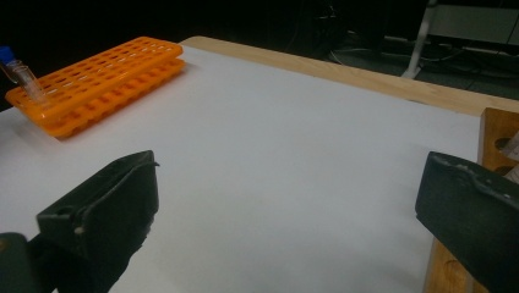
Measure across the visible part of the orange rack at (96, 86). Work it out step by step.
True size ≈ 23.2 cm
Opposite edges: (29, 118), (180, 54)
Size in the image = √((180 - 29)² + (118 - 54)²) = 164 px
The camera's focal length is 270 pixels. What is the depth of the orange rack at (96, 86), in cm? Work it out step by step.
Depth = focal length × true size / size in the image = 270 × 23.2 / 164 = 38.2 cm
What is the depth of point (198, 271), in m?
0.214
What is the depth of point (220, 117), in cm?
37.0
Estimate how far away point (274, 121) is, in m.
0.352
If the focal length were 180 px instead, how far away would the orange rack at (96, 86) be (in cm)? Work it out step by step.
Depth = focal length × true size / size in the image = 180 × 23.2 / 164 = 25.5 cm
